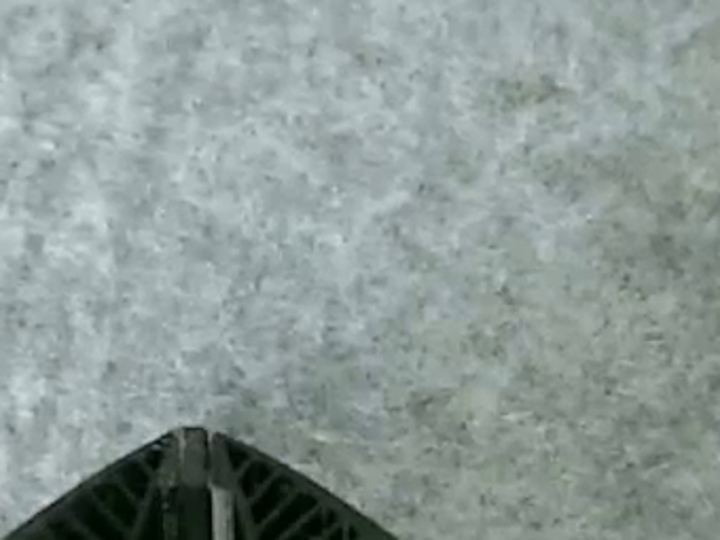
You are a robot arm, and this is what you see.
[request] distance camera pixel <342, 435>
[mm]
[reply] 132 millimetres
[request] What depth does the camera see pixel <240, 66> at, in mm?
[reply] 127 millimetres
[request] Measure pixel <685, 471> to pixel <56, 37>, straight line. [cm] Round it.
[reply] 10 centimetres
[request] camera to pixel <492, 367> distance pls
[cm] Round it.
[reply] 13 centimetres
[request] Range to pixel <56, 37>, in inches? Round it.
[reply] 5 inches
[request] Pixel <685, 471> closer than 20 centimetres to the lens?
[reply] Yes
